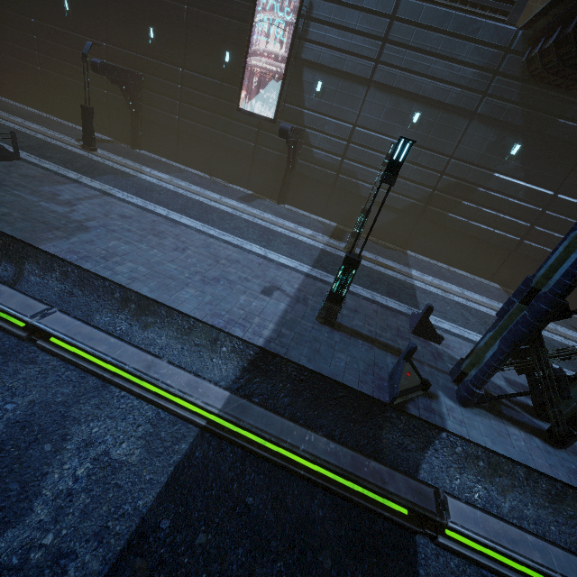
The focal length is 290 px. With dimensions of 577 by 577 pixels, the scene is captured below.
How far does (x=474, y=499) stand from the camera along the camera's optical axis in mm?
6793

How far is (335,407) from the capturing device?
7.48 m

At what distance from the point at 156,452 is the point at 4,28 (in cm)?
3281

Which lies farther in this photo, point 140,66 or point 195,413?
point 140,66

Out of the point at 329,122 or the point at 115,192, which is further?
the point at 329,122

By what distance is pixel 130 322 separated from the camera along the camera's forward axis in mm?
8133

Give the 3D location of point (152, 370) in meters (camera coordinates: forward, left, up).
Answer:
(6.65, 3.13, -1.88)

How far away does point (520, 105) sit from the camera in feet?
49.6

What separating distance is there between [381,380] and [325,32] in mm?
18653

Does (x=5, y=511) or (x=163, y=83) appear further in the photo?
(x=163, y=83)

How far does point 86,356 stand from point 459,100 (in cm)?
2044

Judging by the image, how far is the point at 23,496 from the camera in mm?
4793

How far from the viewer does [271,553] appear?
5086mm

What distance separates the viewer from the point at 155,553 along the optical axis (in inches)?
184

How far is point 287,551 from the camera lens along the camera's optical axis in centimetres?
516

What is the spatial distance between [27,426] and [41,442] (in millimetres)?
473

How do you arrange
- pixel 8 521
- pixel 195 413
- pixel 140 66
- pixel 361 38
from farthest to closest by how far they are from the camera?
pixel 140 66, pixel 361 38, pixel 195 413, pixel 8 521

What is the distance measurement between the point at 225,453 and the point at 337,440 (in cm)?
248

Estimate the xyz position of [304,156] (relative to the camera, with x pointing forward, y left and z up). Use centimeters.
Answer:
(1909, -104, 874)

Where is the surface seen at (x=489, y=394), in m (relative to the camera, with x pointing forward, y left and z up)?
(8.88, -6.20, -3.26)

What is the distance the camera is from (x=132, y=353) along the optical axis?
22.5 ft

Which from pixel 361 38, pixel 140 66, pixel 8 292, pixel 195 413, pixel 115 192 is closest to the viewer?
pixel 195 413

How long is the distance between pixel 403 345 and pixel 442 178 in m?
12.7
